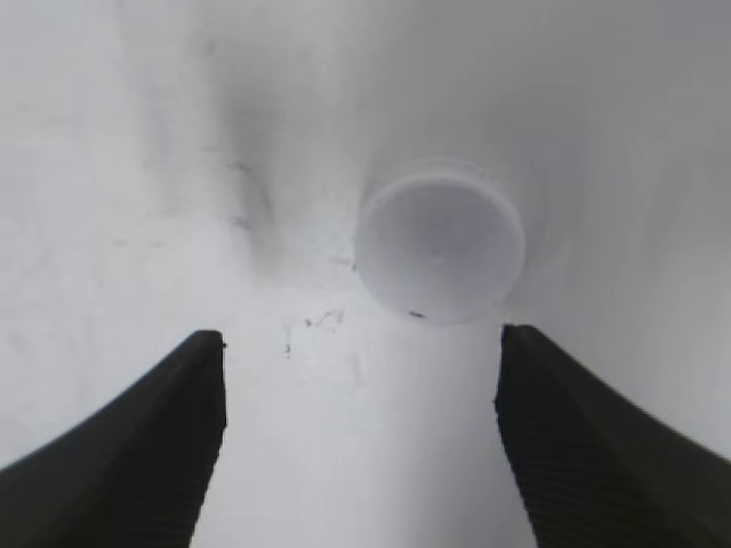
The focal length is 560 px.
end effector tip to the white cap at pixel [440, 246] distance (m): 0.033
